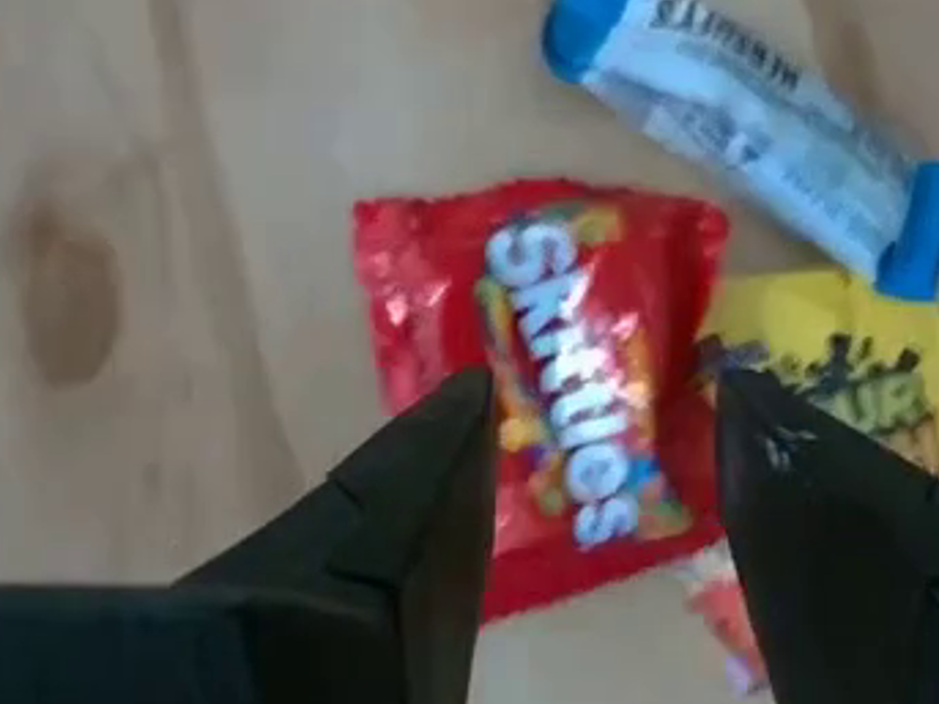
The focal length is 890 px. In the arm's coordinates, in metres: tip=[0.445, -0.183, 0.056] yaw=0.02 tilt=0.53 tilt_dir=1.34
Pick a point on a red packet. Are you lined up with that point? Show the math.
Red packet: at (537, 278)
Spot straight below the gripper: (551, 412)
Offset right in the picture ≈ -0.003 m
Offset up in the picture ≈ 0.023 m
Picture right, in the arm's axes = (cos(yaw), sin(yaw)) = (cos(0.02), sin(0.02)) = (1.000, 0.020)
Picture up, in the arm's axes = (-sin(yaw), cos(yaw)) = (-0.020, 1.000)
Move = offset right * picture right + offset up * picture up = -0.003 * (1.000, 0.020) + 0.023 * (-0.020, 1.000) = (-0.003, 0.023) m
Goal = tip + move = (0.445, -0.183) + (-0.003, 0.023) = (0.442, -0.160) m
Distance to move = sqrt((-0.003)^2 + 0.023^2) = 0.023 m
Lined up (within 0.02 m)? 0.023 >= 0.02, so no
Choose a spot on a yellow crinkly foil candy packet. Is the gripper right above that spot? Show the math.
Yellow crinkly foil candy packet: at (871, 352)
Spot straight below the gripper: (551, 412)
Offset right in the picture ≈ 0.064 m
Offset up in the picture ≈ 0.011 m
Picture right, in the arm's axes = (cos(yaw), sin(yaw)) = (cos(0.02), sin(0.02)) = (1.000, 0.020)
Picture up, in the arm's axes = (-sin(yaw), cos(yaw)) = (-0.020, 1.000)
Move = offset right * picture right + offset up * picture up = 0.064 * (1.000, 0.020) + 0.011 * (-0.020, 1.000) = (0.064, 0.012) m
Goal = tip + move = (0.445, -0.183) + (0.064, 0.012) = (0.509, -0.171) m
Distance to move = sqrt(0.064^2 + 0.012^2) = 0.065 m
Lined up (within 0.02 m)? 0.065 >= 0.02, so no
